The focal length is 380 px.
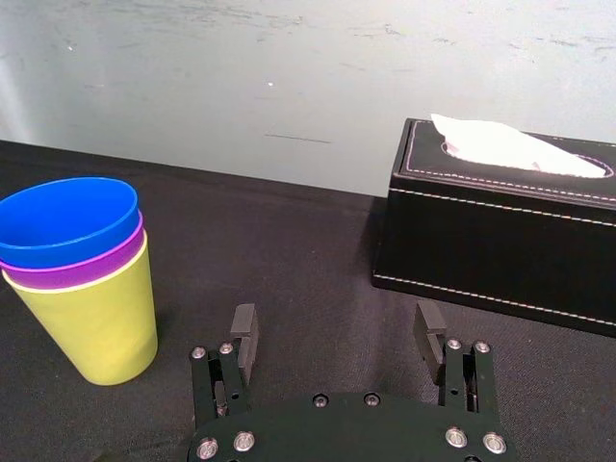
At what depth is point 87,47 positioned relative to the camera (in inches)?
27.45

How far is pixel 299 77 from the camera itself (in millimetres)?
619

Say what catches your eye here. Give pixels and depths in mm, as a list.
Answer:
- blue cup (68, 217): 199 mm
- yellow-green cup (91, 327): 179 mm
- purple cup (72, 273): 157 mm

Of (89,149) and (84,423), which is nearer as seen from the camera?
(84,423)

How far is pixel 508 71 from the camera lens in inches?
21.01

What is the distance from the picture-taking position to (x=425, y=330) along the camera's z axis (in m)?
0.169

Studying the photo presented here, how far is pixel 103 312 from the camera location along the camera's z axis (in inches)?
6.95

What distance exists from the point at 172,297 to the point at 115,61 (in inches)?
24.40

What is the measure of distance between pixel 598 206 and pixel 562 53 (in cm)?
40.9

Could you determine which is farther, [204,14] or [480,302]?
[204,14]

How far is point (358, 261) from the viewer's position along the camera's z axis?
320 mm

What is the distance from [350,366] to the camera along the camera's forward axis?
23.4cm

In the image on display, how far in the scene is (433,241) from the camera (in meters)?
0.257

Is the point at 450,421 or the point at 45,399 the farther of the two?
the point at 45,399

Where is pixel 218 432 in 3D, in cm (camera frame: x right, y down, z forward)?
(-2.8, 5.9, 11.4)

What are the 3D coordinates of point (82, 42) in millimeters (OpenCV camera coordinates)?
(-424, -359, 694)

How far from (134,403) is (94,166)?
0.342 m

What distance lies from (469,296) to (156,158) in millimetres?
713
